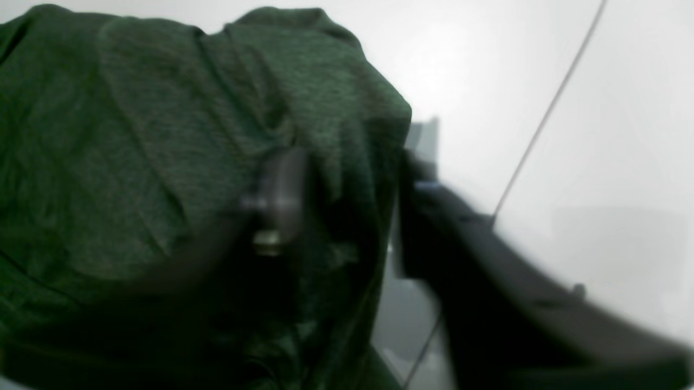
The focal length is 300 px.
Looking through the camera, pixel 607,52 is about 102 millimetres away.
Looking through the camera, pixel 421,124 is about 120 millimetres away.
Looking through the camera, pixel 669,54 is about 99 millimetres away.
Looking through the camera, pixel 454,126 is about 119 millimetres away.
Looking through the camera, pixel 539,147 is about 115 millimetres away.
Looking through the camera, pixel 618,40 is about 101 millimetres away.
